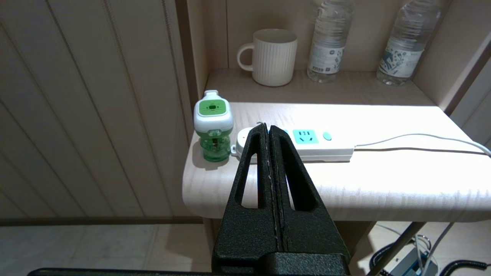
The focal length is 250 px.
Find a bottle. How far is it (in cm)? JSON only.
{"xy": [418, 15], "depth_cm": 46.0}
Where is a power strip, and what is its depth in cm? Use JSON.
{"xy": [321, 146], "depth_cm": 35.6}
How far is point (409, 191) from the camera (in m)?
0.342
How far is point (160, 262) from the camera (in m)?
1.003
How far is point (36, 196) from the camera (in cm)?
105.3
